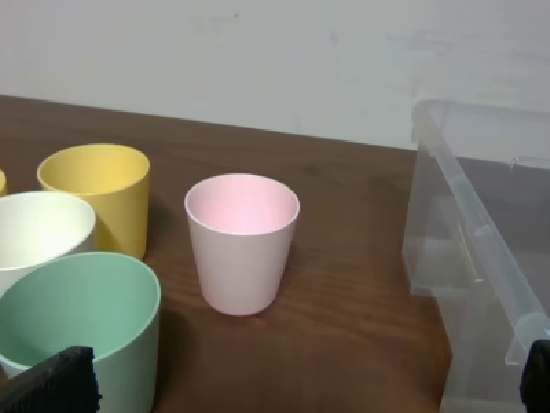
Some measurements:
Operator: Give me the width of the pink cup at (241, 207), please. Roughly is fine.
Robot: 3 in
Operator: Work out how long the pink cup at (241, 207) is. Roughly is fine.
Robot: 4 in
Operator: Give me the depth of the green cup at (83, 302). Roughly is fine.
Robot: 10 in
